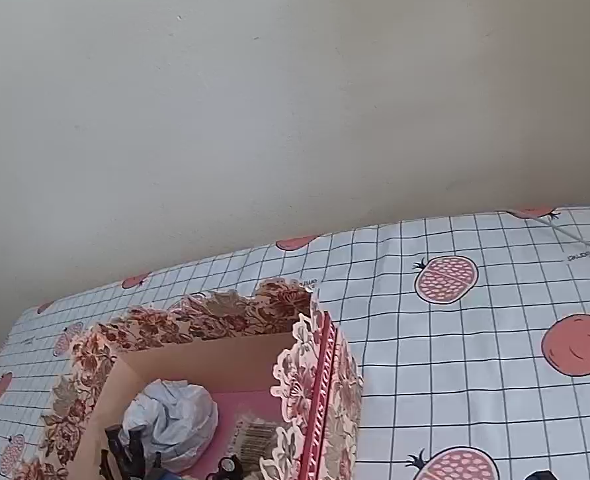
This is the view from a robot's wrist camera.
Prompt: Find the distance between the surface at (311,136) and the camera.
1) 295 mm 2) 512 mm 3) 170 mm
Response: 2

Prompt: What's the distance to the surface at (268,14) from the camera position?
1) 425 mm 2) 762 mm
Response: 1

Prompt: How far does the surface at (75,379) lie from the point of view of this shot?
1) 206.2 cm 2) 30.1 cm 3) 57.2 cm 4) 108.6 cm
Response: 2

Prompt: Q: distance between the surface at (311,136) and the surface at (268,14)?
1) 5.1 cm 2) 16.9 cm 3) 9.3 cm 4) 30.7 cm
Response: 2

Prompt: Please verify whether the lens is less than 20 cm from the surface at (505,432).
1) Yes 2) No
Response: 2

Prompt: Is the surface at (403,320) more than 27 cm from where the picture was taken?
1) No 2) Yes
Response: 2

